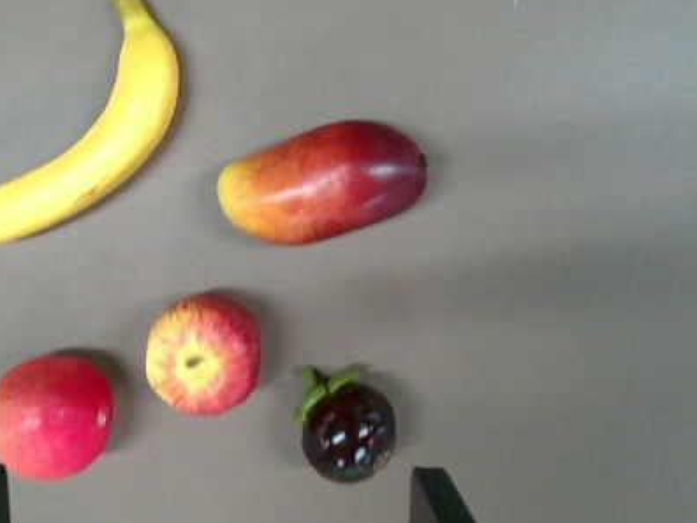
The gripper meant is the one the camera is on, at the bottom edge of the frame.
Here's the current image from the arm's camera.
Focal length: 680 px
L/R of the apple at (x=205, y=351) w.r.t. gripper = left
the banana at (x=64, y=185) lateral displacement from the fingertips = left 10.5 cm
wrist-cam vertical offset from the gripper's centerline to the banana = up 7.6 cm
the apple at (x=205, y=351) along-axis distance ahead of gripper = 22.8 cm
